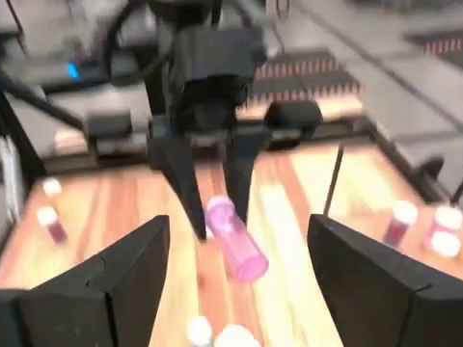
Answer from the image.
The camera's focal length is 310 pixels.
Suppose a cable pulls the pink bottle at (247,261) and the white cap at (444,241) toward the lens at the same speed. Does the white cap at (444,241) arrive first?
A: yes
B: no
B
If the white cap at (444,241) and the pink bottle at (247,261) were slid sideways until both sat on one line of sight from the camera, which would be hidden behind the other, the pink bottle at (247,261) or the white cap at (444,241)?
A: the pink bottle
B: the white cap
B
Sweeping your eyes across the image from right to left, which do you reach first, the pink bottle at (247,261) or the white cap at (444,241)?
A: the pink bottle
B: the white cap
B
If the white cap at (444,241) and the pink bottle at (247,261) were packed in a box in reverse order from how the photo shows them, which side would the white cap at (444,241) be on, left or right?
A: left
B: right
A
